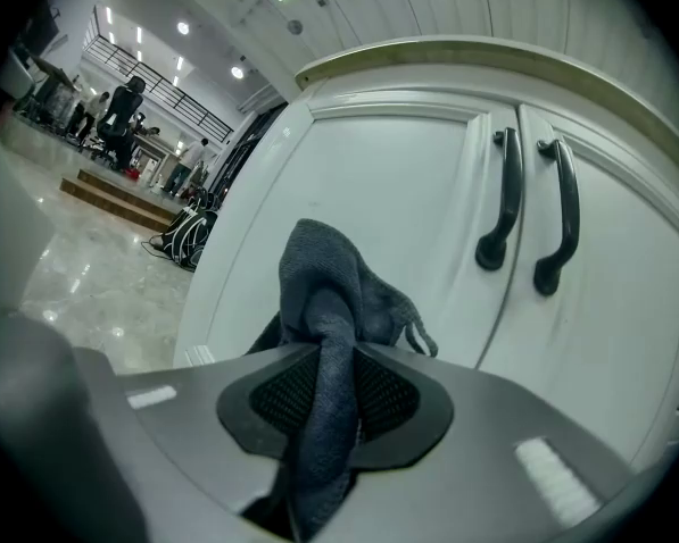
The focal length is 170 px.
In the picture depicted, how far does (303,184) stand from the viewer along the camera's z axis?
0.157 metres

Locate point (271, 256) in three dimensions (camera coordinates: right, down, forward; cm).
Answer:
(-6.4, -1.4, 15.4)

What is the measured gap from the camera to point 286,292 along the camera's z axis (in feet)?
0.359

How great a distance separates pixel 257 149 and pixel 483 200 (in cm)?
29.9

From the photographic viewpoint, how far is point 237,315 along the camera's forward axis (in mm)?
160

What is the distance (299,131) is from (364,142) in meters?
0.110

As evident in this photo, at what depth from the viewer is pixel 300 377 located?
0.082 metres

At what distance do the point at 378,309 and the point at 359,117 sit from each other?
200 millimetres

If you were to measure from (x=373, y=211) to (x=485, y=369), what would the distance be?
4.77 inches

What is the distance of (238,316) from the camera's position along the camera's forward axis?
0.159 m

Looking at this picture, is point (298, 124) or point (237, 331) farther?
point (298, 124)

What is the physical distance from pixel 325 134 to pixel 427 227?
16.2 cm

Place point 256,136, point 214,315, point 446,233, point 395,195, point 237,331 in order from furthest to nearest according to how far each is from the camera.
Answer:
point 256,136, point 214,315, point 237,331, point 395,195, point 446,233

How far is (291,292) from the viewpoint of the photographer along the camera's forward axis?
0.109 meters

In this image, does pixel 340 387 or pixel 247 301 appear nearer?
pixel 340 387

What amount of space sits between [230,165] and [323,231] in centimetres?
518.7

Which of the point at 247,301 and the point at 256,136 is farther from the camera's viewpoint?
the point at 256,136

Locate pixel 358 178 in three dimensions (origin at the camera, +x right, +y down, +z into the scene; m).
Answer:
(0.016, -0.077, 0.130)

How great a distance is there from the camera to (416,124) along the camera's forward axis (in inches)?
4.59

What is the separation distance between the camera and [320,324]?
10.3 cm

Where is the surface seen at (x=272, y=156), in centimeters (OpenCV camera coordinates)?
(-9.1, -15.4, 19.3)

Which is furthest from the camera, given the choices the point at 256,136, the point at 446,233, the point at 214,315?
the point at 256,136

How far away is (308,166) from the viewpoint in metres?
0.160
